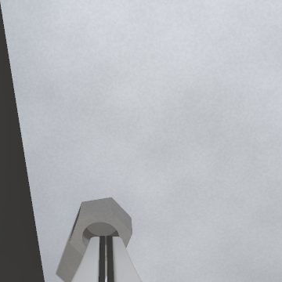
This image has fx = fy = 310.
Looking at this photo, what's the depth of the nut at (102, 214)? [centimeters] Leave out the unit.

10.4

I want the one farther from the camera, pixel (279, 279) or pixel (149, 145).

pixel (279, 279)

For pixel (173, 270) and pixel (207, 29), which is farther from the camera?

pixel (173, 270)

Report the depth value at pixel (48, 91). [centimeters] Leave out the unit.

10.0

